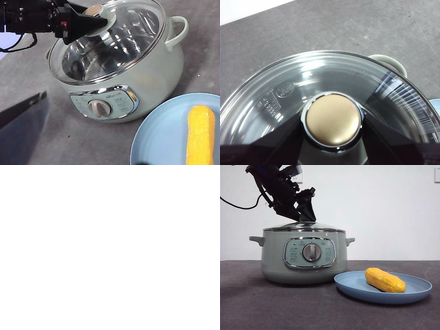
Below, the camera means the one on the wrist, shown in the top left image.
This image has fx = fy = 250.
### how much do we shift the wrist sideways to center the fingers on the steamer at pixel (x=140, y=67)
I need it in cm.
Right: 0.3 centimetres

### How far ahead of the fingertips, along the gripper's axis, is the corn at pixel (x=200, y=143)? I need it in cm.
17.5 centimetres

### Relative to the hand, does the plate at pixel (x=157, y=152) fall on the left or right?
Right

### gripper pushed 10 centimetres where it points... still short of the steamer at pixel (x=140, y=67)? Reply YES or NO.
YES

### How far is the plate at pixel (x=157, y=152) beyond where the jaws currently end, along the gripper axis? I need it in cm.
21.1 centimetres

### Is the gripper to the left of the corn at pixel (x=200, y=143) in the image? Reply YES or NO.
YES

